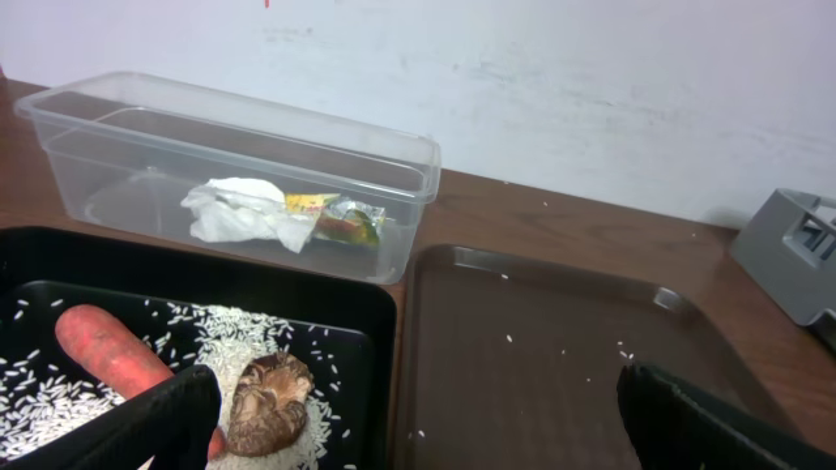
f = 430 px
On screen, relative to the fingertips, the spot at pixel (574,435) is lower.
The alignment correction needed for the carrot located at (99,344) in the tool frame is 18.1 centimetres to the left and 8.6 centimetres down.
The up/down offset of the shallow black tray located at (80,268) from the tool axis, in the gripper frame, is 7.7 centimetres down.
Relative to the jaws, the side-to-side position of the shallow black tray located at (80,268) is 23.9 centimetres to the left.
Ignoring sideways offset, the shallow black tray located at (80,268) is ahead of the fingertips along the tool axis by 18.3 centimetres.
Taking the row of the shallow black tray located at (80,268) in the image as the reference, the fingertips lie below it.
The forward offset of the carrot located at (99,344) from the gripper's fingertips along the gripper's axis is 11.4 centimetres.
